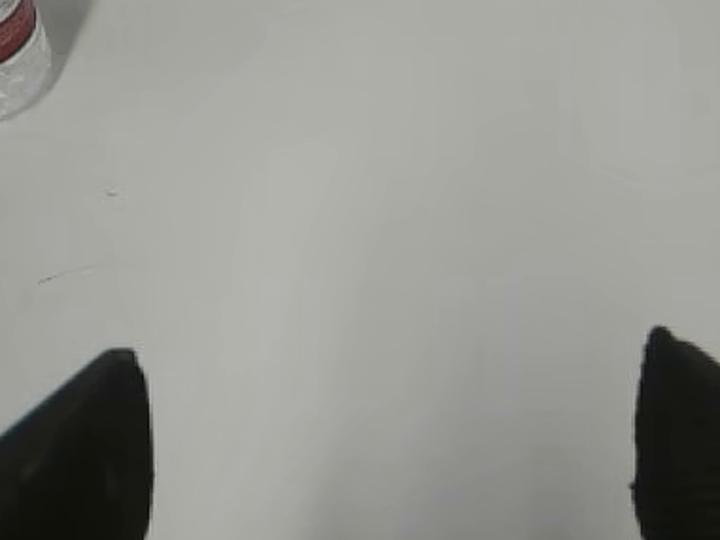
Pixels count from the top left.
Prompt: For this image, determine the depth of the spot at pixel (686,157). (Unit: cm)
Response: 42.6 cm

Prompt: Could you estimate how far the worktop near (513,76) is from the camera, in cm?
Response: 45.1 cm

Prompt: Please compute the straight-line distance between the worktop near (513,76) and the spot at pixel (703,255). (Unit: cm)
Response: 12.8 cm

Prompt: Say the depth of the spot at pixel (520,174). (Unit: cm)
Response: 41.9 cm

Prompt: Find the distance between the spot at pixel (703,255) and the camera. (Unit: cm)
Response: 39.8 cm

Prompt: What's the straight distance from the spot at pixel (118,480) over to the spot at pixel (547,484), in cm?
Response: 26.1 cm

